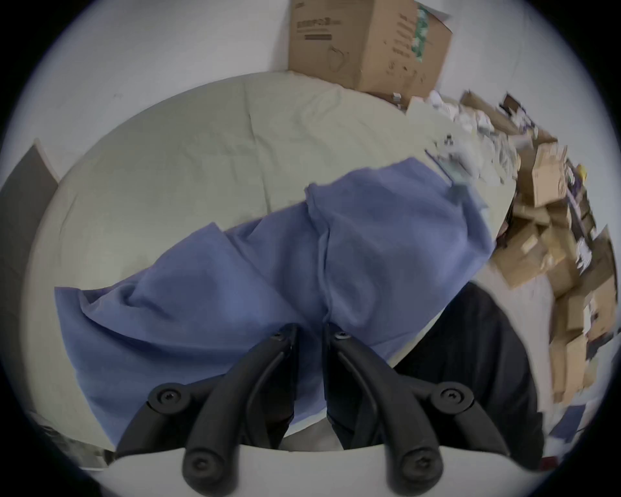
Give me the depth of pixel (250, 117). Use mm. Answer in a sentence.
From the viewpoint of this photo, pixel (250, 117) is 278 mm away.
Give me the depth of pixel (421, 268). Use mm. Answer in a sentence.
From the viewpoint of this photo, pixel (421, 268) is 138 mm away.
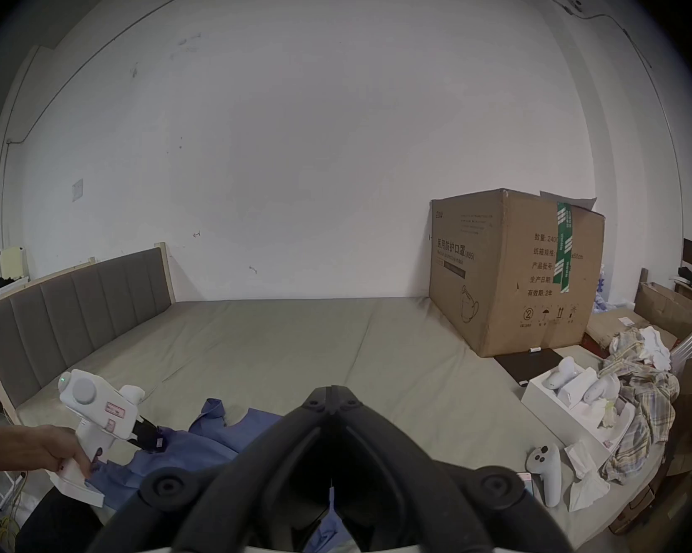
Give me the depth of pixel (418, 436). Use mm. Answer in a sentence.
From the viewpoint of this photo, pixel (418, 436) is 374 mm away.
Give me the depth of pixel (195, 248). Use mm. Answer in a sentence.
From the viewpoint of this photo, pixel (195, 248) is 1165 mm away.
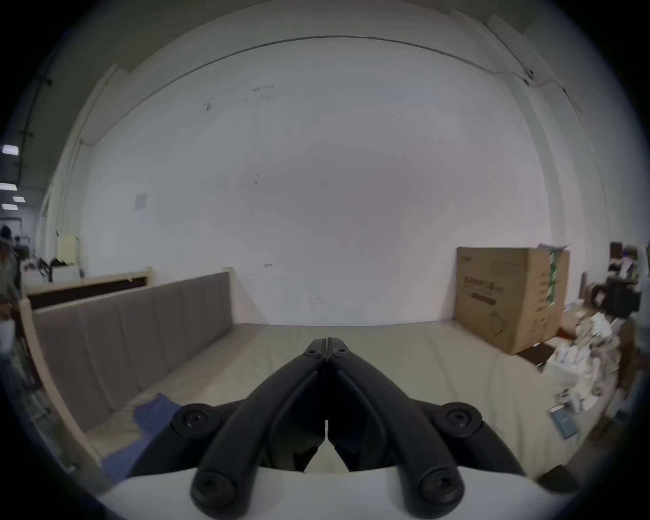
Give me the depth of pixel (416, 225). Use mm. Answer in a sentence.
From the viewpoint of this photo, pixel (416, 225) is 1125 mm away.
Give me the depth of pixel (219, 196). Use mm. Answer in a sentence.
From the viewpoint of this photo, pixel (219, 196) is 1169 mm away.
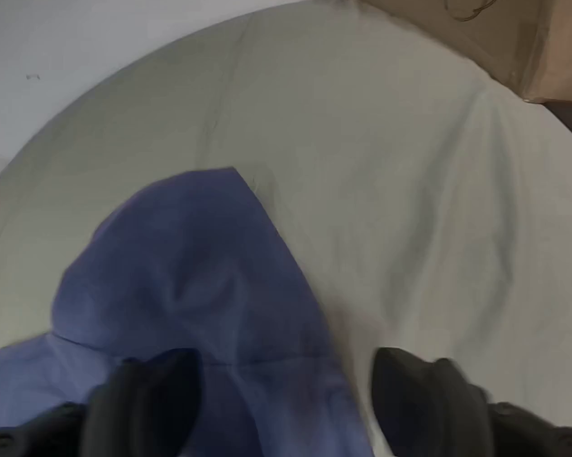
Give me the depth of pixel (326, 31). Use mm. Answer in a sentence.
From the viewpoint of this photo, pixel (326, 31) is 337 mm away.
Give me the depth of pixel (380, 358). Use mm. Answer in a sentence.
From the viewpoint of this photo, pixel (380, 358) is 90 mm away.
